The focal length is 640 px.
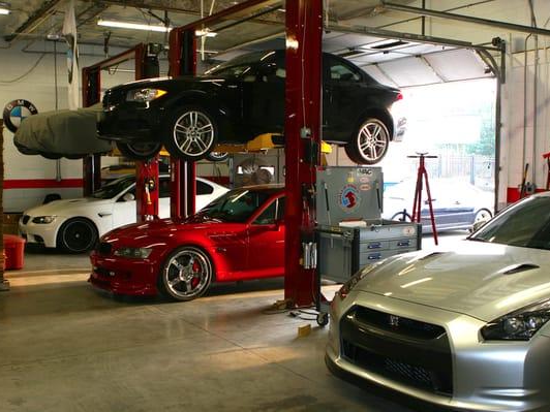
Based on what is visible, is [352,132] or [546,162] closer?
[352,132]

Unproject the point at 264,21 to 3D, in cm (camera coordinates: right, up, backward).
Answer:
(-19, 324, -1113)

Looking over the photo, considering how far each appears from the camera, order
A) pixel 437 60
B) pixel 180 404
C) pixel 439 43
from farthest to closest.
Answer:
1. pixel 437 60
2. pixel 439 43
3. pixel 180 404

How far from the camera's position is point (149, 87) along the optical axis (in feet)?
22.8

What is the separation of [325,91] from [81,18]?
653cm

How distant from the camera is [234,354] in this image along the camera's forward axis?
5088 millimetres

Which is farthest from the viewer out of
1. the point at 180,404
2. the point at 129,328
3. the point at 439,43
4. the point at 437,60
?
the point at 437,60

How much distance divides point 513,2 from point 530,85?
1489 millimetres

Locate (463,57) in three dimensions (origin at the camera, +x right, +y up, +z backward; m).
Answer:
(3.75, 2.96, -12.65)

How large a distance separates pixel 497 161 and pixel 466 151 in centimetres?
316

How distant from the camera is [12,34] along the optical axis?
43.6ft

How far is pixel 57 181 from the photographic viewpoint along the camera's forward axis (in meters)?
15.1

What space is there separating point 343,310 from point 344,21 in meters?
9.83

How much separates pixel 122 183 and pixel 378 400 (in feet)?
27.8

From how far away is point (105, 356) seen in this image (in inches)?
198

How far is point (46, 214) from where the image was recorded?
35.8 feet

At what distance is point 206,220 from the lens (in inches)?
299

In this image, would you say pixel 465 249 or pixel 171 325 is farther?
pixel 171 325

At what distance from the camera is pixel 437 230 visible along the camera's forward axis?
1312 cm

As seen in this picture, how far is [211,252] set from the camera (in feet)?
23.6

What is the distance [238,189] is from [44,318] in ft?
9.65

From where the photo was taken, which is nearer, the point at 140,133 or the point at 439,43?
the point at 140,133

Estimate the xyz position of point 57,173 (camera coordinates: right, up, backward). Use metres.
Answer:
(-5.18, 0.76, -15.11)
